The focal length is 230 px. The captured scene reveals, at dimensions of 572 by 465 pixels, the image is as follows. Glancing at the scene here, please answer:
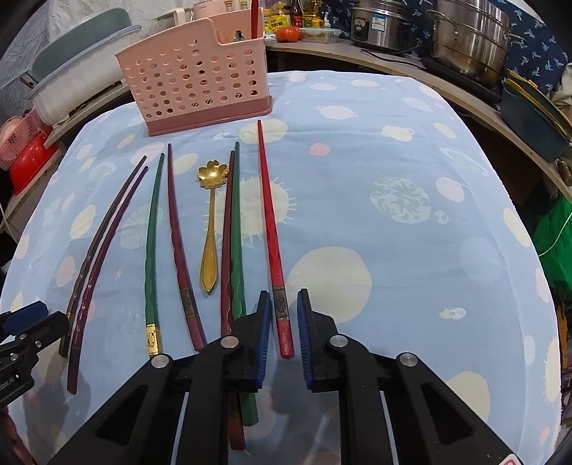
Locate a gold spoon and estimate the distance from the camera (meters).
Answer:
(209, 258), 0.144 meters

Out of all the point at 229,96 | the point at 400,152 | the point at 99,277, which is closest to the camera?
the point at 99,277

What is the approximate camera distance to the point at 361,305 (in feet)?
0.39

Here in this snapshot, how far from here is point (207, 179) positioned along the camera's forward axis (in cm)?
18.6

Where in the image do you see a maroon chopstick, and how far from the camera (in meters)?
(178, 245), 0.150 meters

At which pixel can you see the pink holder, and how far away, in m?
(195,74), 0.205 m

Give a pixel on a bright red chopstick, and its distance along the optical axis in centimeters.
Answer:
[270,223], 15.8 centimeters

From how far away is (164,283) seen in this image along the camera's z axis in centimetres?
13.6

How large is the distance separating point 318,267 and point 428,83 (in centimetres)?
54.7

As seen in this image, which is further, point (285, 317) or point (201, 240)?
point (201, 240)

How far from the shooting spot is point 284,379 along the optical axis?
3.90 inches

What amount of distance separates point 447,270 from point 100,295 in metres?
0.25

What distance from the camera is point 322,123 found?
0.23 meters

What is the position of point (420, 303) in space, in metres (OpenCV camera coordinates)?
(0.080, 0.041, 0.114)

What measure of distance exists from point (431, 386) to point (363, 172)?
169 mm

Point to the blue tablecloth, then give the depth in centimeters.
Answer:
[393, 150], 19.8 centimeters

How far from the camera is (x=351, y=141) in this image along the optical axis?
0.21 m

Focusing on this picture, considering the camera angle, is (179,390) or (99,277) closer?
(179,390)

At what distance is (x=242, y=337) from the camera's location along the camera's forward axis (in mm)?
78

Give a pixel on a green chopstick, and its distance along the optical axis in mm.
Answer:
(150, 252), 147 mm

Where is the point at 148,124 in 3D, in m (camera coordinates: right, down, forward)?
(-0.196, -0.158, 0.257)

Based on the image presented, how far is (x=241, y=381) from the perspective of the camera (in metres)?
0.06

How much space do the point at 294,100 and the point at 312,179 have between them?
0.17 metres
